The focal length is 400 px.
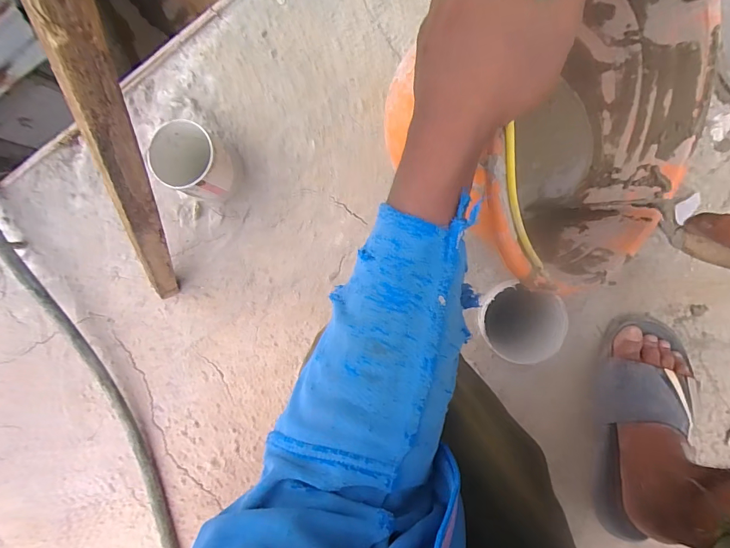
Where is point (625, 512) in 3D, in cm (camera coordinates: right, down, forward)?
(32.7, 30.0, 50.7)

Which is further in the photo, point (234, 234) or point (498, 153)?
point (234, 234)

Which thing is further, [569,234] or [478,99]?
[569,234]

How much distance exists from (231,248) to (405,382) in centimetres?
46.0

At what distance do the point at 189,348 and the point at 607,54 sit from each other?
67.9 cm

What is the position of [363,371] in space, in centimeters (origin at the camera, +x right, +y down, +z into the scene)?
(-0.1, 5.9, 24.3)

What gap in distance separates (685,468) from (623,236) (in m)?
0.251

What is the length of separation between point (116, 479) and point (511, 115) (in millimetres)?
788

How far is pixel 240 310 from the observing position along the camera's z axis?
2.082 ft

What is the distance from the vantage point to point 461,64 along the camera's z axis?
0.715ft

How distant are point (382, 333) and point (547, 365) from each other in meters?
0.432

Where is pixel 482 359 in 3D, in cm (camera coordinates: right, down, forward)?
(17.2, 12.5, 58.9)

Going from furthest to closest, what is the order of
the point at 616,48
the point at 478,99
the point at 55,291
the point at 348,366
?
the point at 55,291 > the point at 616,48 > the point at 348,366 > the point at 478,99

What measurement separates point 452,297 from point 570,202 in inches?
12.36

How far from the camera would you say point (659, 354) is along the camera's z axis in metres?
0.534

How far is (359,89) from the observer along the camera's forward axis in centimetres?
59.3

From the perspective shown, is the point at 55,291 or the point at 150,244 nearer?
the point at 150,244

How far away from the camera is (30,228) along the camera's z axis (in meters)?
0.650

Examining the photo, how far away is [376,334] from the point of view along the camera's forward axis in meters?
0.240

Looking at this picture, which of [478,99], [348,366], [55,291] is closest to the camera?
[478,99]

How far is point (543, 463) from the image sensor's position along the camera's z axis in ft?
1.224

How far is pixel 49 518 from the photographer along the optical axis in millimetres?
689

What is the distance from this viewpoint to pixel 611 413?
1.751 feet
